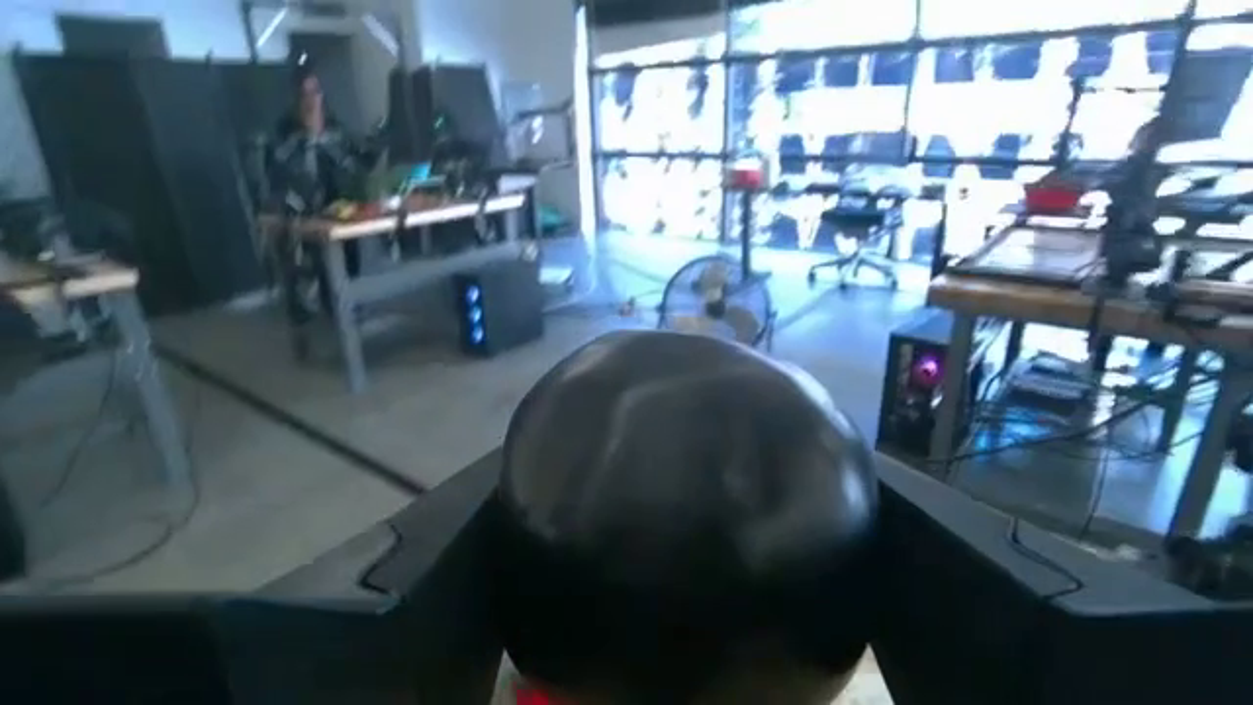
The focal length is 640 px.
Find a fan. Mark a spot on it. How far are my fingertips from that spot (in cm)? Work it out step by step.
Where the fingertips would meet: at (689, 469), depth ~ 11.0 cm
Fan: at (715, 304), depth ~ 324.3 cm
Forward = object depth - fingertip depth = 324.3 - 11.0 = 313.3 cm
Right of the fingertips ~ 42.4 cm
Down from the fingertips ~ -29.5 cm
Total distance = sqrt(forward**2 + right**2 + down**2) = sqrt(313.3**2 + 42.4**2 + (-29.5)**2) = 317.5 cm
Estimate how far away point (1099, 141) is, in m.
2.78
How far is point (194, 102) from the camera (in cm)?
410.4
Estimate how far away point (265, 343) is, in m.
3.92
